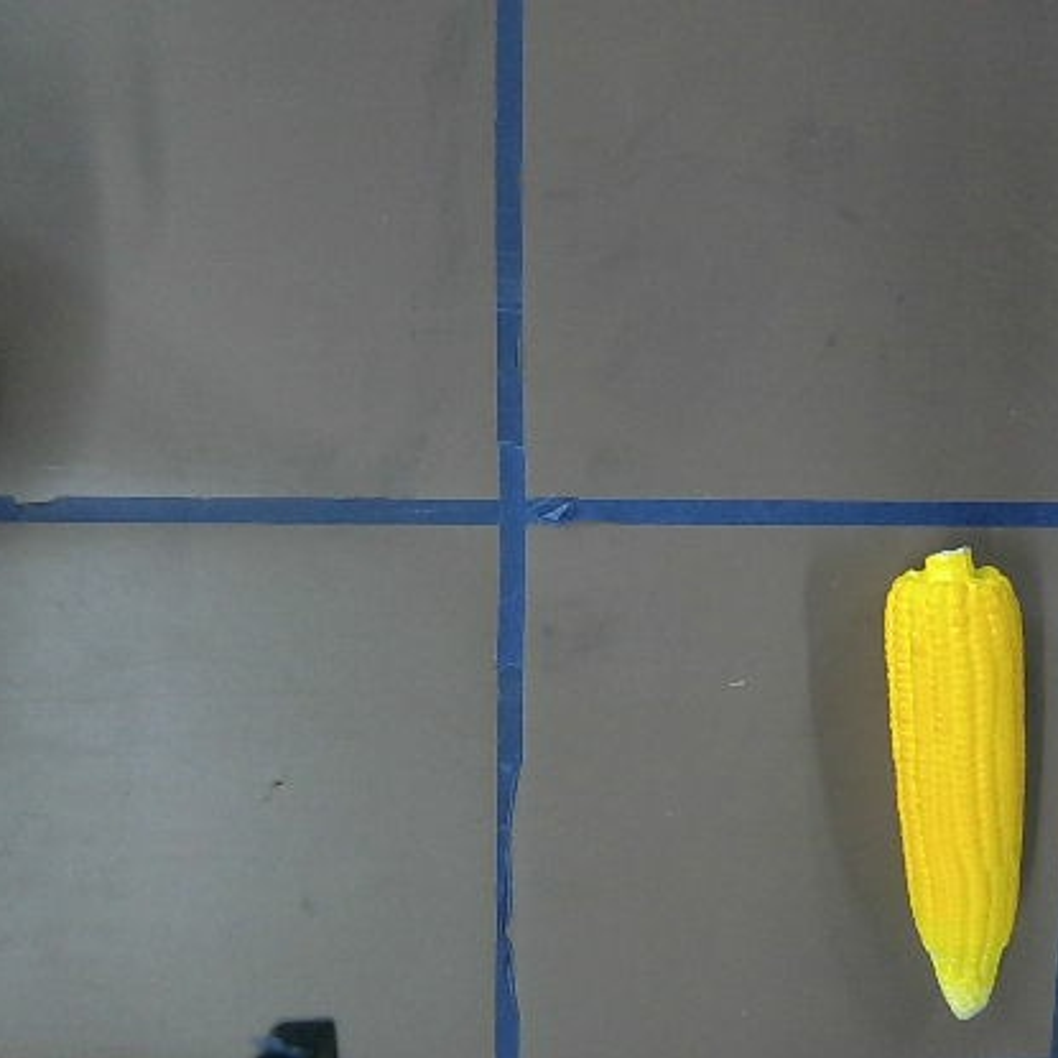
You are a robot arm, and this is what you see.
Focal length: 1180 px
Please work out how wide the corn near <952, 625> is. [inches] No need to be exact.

I'd estimate 2 in.

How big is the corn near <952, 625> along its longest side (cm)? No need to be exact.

Around 19 cm, longest side.

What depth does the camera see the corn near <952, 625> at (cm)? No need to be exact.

The camera is 43 cm from the corn near <952, 625>.

